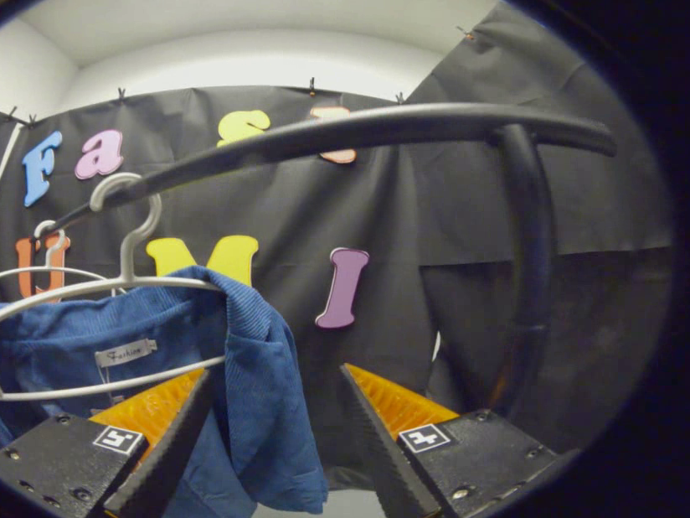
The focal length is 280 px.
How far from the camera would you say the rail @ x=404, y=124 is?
The depth is 3.6 inches.
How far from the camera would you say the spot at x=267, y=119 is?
The depth is 33.4 inches.
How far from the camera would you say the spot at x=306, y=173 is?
The depth is 33.0 inches.
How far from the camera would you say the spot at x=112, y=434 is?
The depth is 1.7 inches.
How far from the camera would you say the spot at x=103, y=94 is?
The depth is 22.9 inches.
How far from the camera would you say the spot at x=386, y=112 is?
The depth is 3.6 inches.
